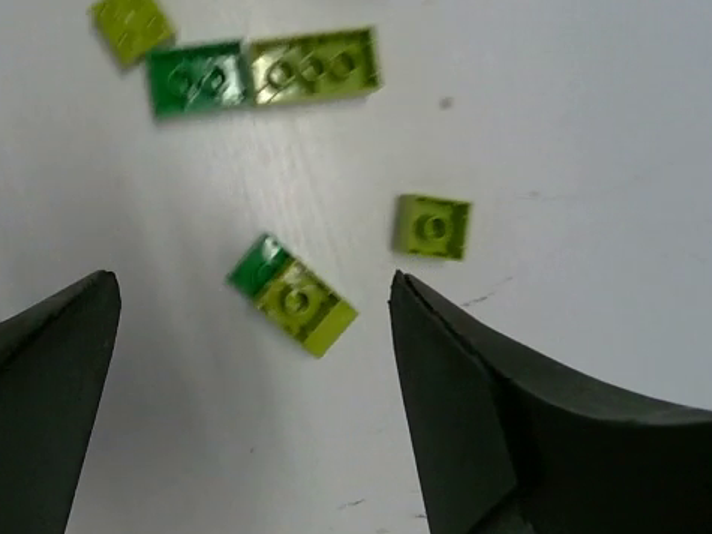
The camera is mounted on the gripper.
fingertips to the green brick at 432,224 under 50cm? True or false?
=> True.
Fingertips to the green lego at 323,66, what's the distance (cm)? Tell me briefly.
=> 17.7cm away.
